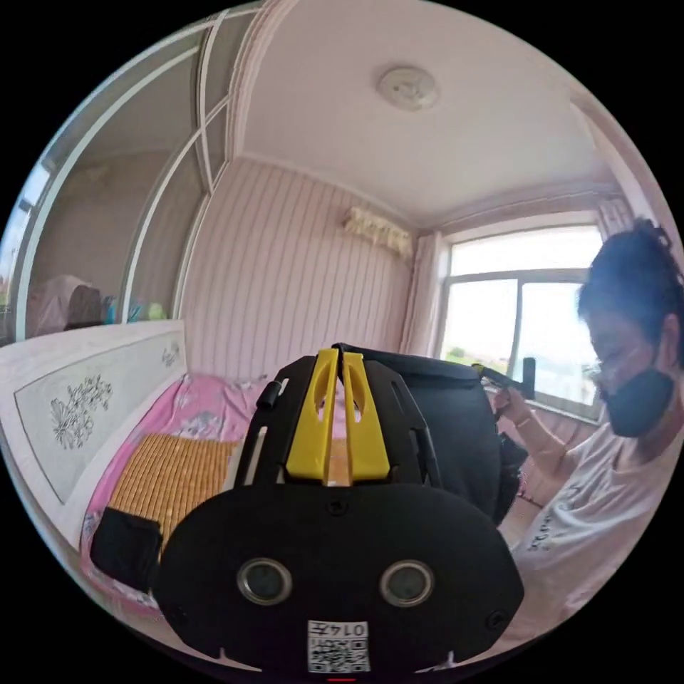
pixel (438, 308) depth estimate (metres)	2.695
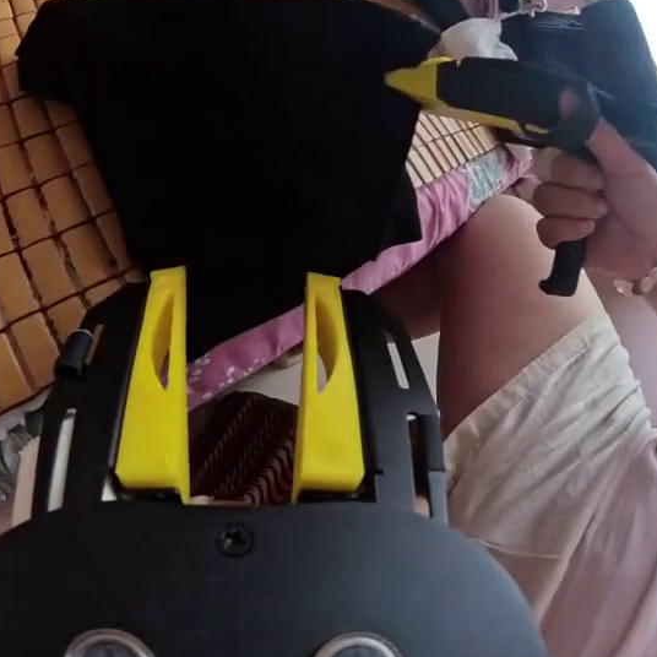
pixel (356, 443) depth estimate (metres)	0.075
